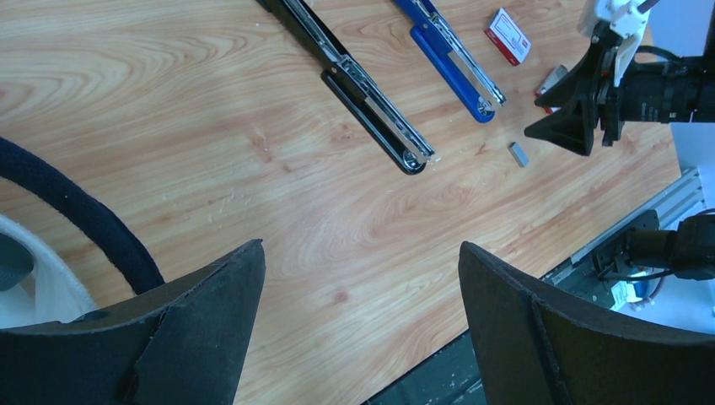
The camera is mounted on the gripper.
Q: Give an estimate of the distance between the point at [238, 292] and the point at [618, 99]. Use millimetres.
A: 380
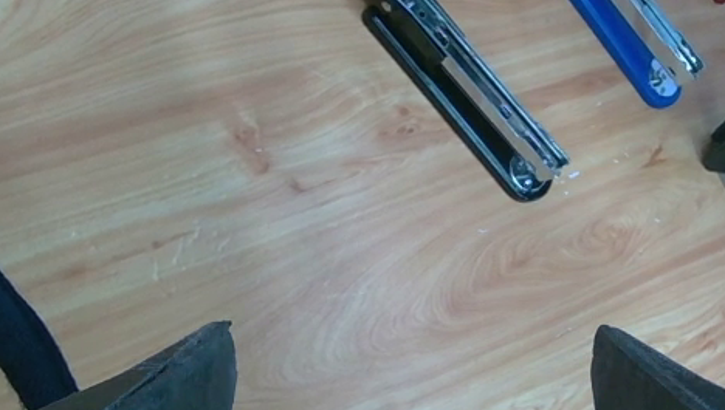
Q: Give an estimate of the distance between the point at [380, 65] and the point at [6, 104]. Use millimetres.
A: 186
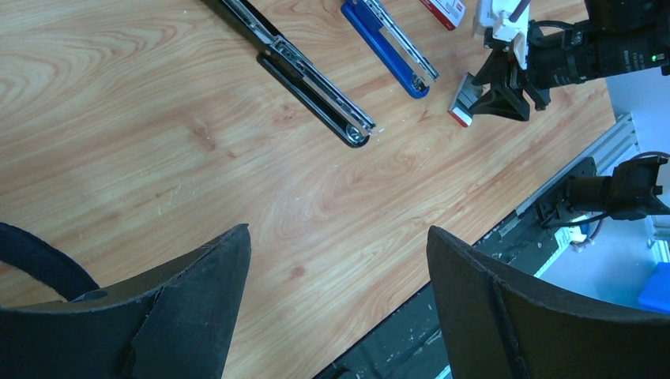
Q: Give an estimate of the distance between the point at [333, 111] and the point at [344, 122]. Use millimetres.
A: 18
